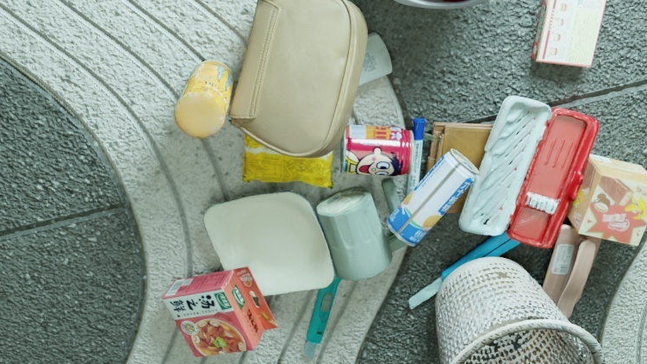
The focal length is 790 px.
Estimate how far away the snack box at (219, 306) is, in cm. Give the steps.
Edges: (202, 274), (243, 351)
True span ≈ 12.4 cm
Apparent span = √((243 - 202)² + (351 - 274)²) = 87 px
Distance from the camera = focal length · true span / apparent span = 790 · 12.4 / 87 = 112.6 cm
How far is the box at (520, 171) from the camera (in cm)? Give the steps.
Edges: (560, 107), (514, 239)
True span ≈ 19.3 cm
Apparent span = √((560 - 514)² + (239 - 107)²) = 140 px
Distance from the camera = focal length · true span / apparent span = 790 · 19.3 / 140 = 108.9 cm
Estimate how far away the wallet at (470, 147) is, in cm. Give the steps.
Edges: (476, 123), (448, 213)
True span ≈ 13.0 cm
Apparent span = √((476 - 448)² + (213 - 123)²) = 94 px
Distance from the camera = focal length · true span / apparent span = 790 · 13.0 / 94 = 109.3 cm
